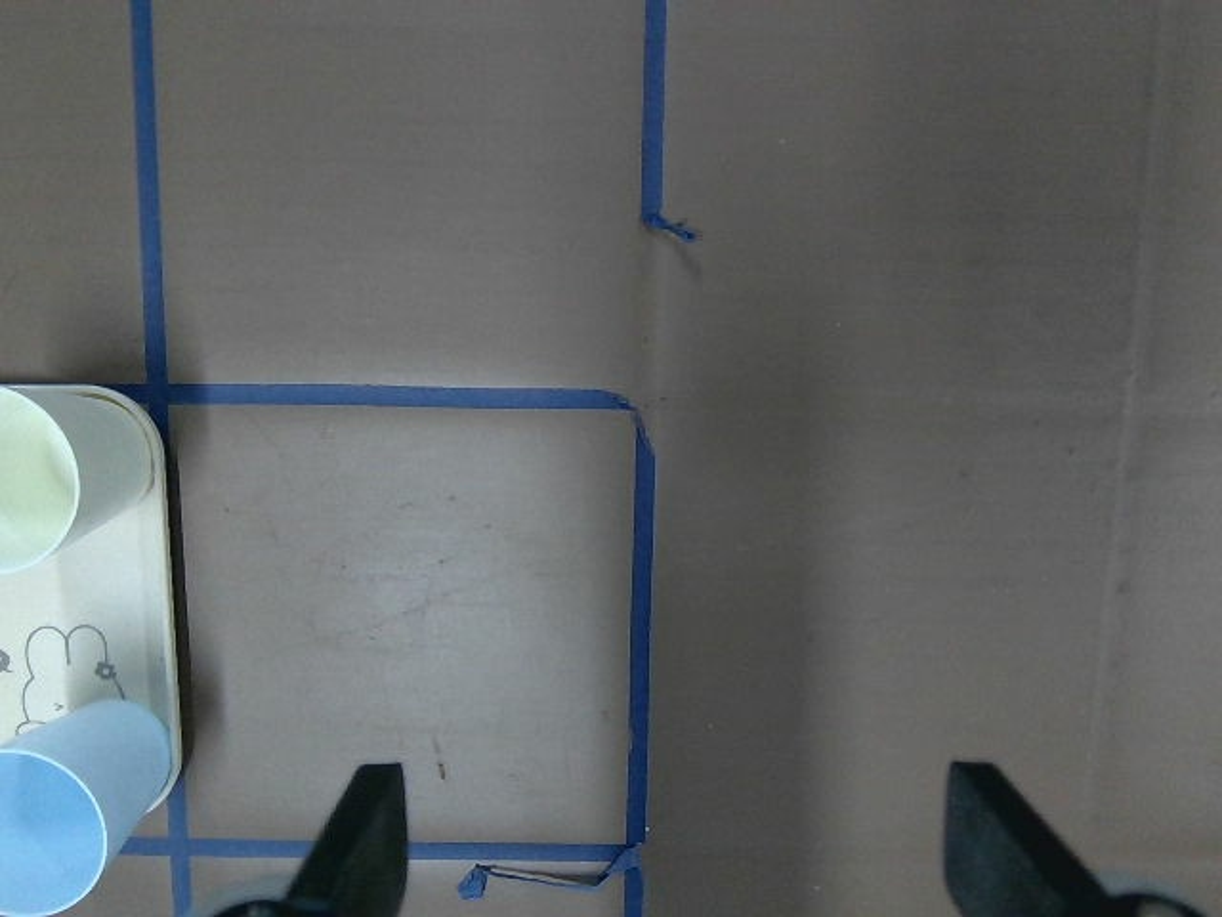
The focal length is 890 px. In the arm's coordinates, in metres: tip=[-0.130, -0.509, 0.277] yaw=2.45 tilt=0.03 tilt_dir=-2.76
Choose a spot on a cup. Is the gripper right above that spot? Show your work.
Cup: pixel (73, 444)
Where the gripper would land: (636, 530)
Offset right in the picture ~ -0.230 m
Offset up in the picture ~ 0.054 m
Picture right, in the arm's axes = (cos(yaw), sin(yaw)) = (cos(2.45), sin(2.45)) = (-0.770, 0.638)
Picture up, in the arm's axes = (-sin(yaw), cos(yaw)) = (-0.638, -0.770)
Move = offset right * picture right + offset up * picture up = -0.230 * (-0.770, 0.638) + 0.054 * (-0.638, -0.770) = (0.143, -0.188) m
New position = tip + move = (-0.130, -0.509) + (0.143, -0.188) = (0.013, -0.697) m
Length of the move = sqrt(0.143**2 + (-0.188)**2) = 0.236 m
Lined up (within 0.02 m)? 0.236 >= 0.02, so no
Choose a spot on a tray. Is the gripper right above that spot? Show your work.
Tray: pixel (86, 616)
Where the gripper would land: (636, 530)
Offset right in the picture ~ -0.278 m
Offset up in the picture ~ -0.037 m
Picture right, in the arm's axes = (cos(yaw), sin(yaw)) = (cos(2.45), sin(2.45)) = (-0.770, 0.638)
Picture up, in the arm's axes = (-sin(yaw), cos(yaw)) = (-0.638, -0.770)
Move = offset right * picture right + offset up * picture up = -0.278 * (-0.770, 0.638) + (-0.037) * (-0.638, -0.770) = (0.238, -0.149) m
New position = tip + move = (-0.130, -0.509) + (0.238, -0.149) = (0.108, -0.658) m
Length of the move = sqrt(0.238**2 + (-0.149)**2) = 0.281 m
Lined up (within 0.02 m)? 0.281 >= 0.02, so no
